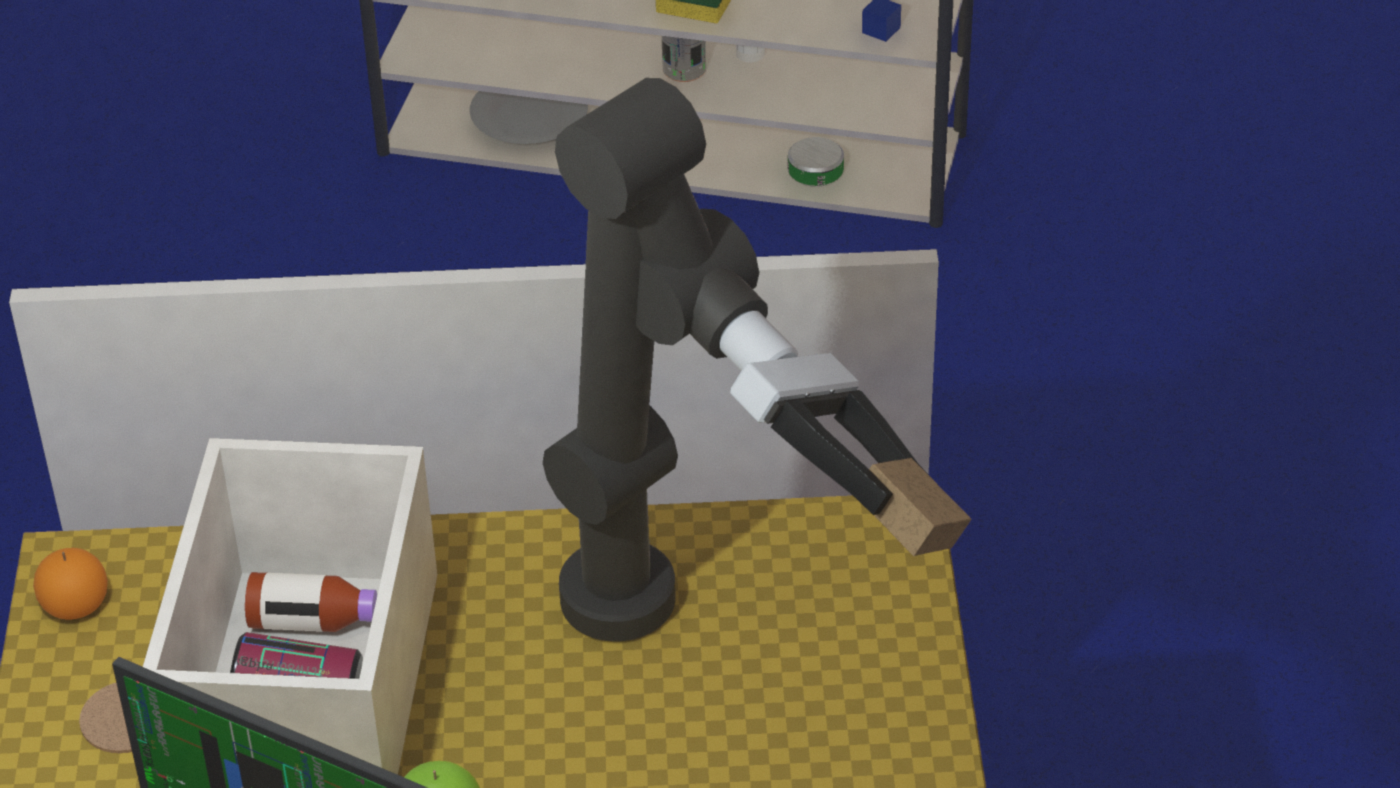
<question>Is the box at column 918, row 508 farther from the camera than the bottle at column 305, row 602?</question>
<answer>Nope.</answer>
<question>how far is the bottle at column 305, row 602 from the surface at column 371, row 434 in real life</question>
<answer>Approx. 1.2 feet.</answer>
<question>How do the surface at column 298, row 726 and the surface at column 371, row 434 compare, which is closer to the camera?</question>
<answer>The surface at column 298, row 726.</answer>
<question>Need depth of the surface at column 122, row 648 from the camera.</question>
<answer>Approx. 9.1 feet.</answer>
<question>Less than 20 feet from the camera: is that where the surface at column 121, row 751 is?</question>
<answer>Yep.</answer>
<question>Please identify which of the surface at column 548, row 75 and the surface at column 297, row 553 is nearest the camera.</question>
<answer>The surface at column 297, row 553.</answer>
<question>Looking at this photo, what's the depth of the surface at column 583, row 625?</question>
<answer>Approx. 9.1 feet.</answer>
<question>Please give distance of the surface at column 298, row 726 from the box at column 918, row 508.</question>
<answer>Approx. 1.9 feet.</answer>
